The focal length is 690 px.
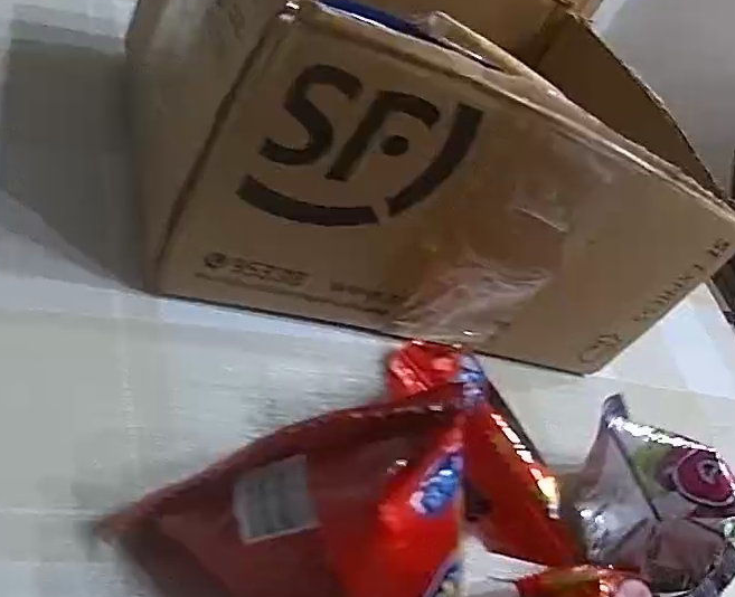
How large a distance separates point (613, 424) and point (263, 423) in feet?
0.375

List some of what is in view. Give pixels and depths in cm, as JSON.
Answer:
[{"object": "chip bag", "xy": [330, 564], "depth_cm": 12.0}, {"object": "purple bag", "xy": [667, 498], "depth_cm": 20.4}, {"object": "open cardboard box", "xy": [420, 185], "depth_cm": 18.7}]

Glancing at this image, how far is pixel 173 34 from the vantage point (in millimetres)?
205

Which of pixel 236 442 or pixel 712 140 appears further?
pixel 712 140

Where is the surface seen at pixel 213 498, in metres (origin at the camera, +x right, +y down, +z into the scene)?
(-0.030, 0.039, 0.130)

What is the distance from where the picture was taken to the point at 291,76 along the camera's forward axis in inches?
5.94

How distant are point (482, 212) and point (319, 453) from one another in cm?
10.2

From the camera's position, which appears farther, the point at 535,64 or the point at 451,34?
the point at 535,64

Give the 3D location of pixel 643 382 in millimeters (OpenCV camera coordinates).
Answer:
(142, 36, 327)

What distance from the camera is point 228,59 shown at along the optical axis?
0.158 metres

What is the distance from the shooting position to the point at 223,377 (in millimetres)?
185

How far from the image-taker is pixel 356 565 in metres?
0.119

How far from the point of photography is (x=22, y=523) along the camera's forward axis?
0.404 ft

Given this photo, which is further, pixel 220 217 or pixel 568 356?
pixel 568 356

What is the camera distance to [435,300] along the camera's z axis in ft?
0.748

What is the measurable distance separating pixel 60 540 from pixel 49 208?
10.7cm

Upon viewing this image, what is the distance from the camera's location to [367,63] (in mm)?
154

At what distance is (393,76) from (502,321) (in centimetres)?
11.6
